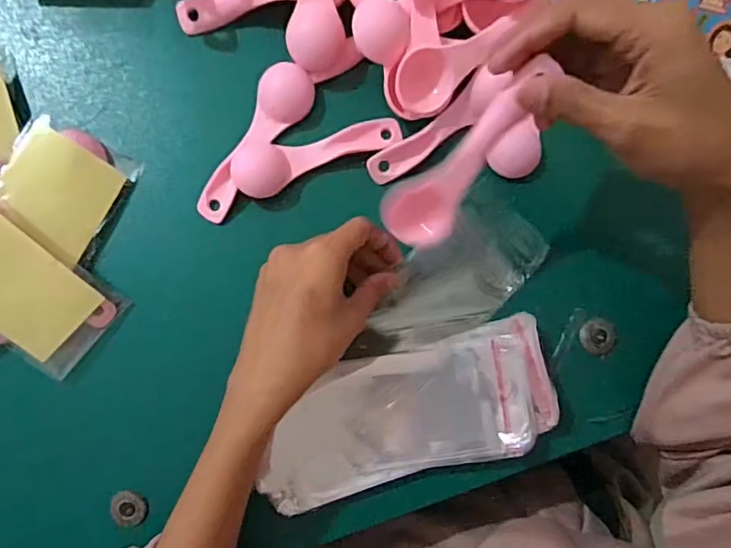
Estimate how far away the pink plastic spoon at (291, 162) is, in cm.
34.8
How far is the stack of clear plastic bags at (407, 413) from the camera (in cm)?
35.0
